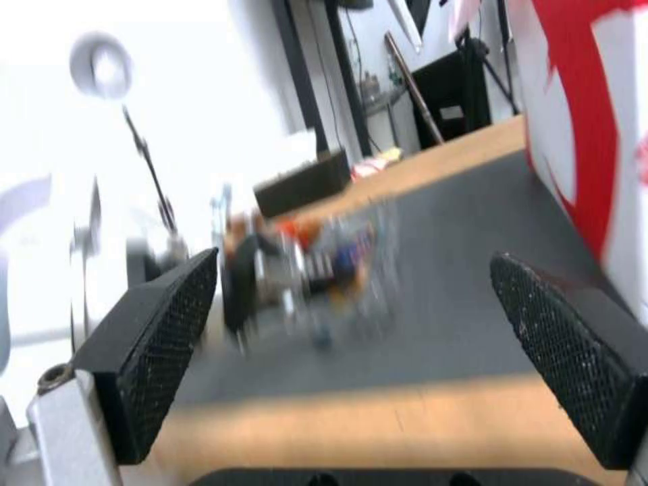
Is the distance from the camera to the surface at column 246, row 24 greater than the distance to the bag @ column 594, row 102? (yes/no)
yes
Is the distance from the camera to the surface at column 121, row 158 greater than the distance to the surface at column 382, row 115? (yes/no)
no
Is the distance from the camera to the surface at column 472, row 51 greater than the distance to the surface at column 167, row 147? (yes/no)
yes
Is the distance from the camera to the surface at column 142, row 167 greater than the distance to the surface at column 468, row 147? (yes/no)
yes
